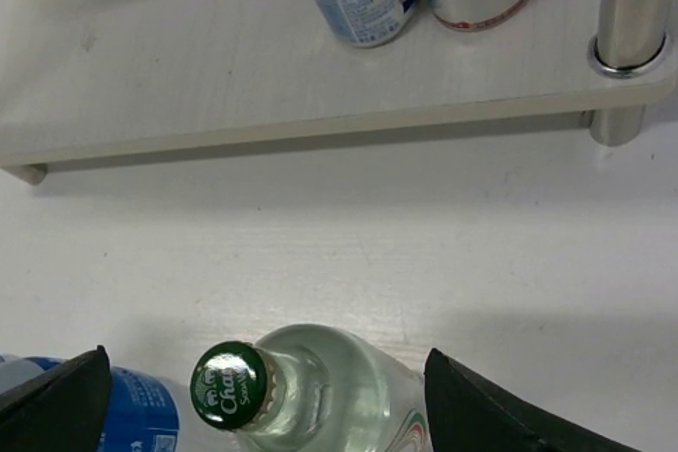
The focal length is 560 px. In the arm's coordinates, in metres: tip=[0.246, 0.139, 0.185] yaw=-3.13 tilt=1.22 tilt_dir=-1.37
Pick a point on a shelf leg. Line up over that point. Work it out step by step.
Shelf leg: pixel (632, 33)
Spot straight below the gripper: (342, 390)
Offset right in the picture ≈ 0.113 m
Offset up in the picture ≈ 0.138 m
Picture right, in the arm's axes = (cos(yaw), sin(yaw)) = (cos(-3.13), sin(-3.13)) = (-1.000, -0.012)
Picture up, in the arm's axes = (-sin(yaw), cos(yaw)) = (0.012, -1.000)
Move = offset right * picture right + offset up * picture up = 0.113 * (-1.000, -0.012) + 0.138 * (0.012, -1.000) = (-0.111, -0.139) m
Goal = tip + move = (0.246, 0.139) + (-0.111, -0.139) = (0.135, 0.000) m
Length of the move = sqrt((-0.111)^2 + (-0.139)^2) = 0.178 m
Lined up before the move (within 0.02 m)? 0.178 >= 0.02, so no
